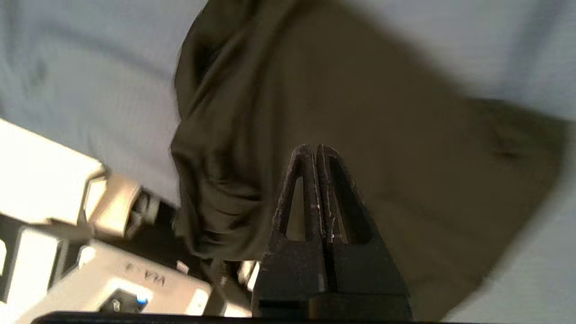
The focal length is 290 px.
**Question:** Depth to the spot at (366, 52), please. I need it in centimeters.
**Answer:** The camera sees the spot at (366, 52) at a depth of 22.6 centimeters.

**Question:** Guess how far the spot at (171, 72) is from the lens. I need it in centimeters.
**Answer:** Seen from the camera, the spot at (171, 72) lies at a depth of 25.1 centimeters.

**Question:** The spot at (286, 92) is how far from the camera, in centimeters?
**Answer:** The range from the camera to the spot at (286, 92) is 24.7 centimeters.

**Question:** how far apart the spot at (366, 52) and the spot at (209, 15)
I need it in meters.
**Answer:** The Euclidean distance from the spot at (366, 52) to the spot at (209, 15) measures 0.126 meters.

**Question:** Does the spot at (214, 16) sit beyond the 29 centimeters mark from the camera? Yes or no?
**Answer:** No.

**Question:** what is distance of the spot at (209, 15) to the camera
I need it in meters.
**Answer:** The estimated depth of the spot at (209, 15) from the camera is 0.224 meters.

